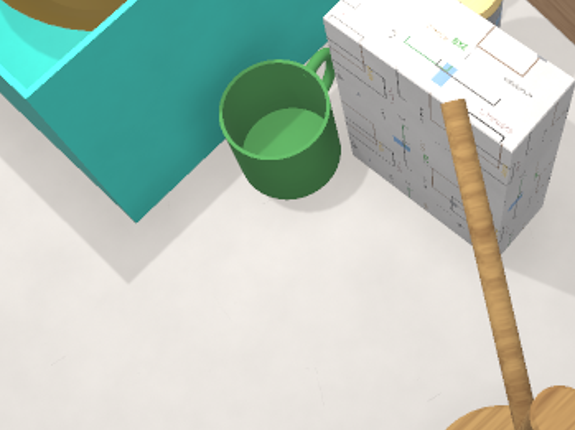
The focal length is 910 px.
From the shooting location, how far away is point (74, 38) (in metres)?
0.87

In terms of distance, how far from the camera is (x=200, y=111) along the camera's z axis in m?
0.75

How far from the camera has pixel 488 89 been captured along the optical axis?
554 millimetres

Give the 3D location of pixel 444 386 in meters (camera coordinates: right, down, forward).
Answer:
(0.121, 0.133, 0.699)

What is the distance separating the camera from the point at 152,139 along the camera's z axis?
0.72 meters

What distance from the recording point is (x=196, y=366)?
0.74m

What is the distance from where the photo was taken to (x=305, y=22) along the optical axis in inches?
30.63

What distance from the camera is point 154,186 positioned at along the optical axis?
77.4cm

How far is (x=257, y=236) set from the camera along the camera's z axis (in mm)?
770

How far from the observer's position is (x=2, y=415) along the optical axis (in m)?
0.75
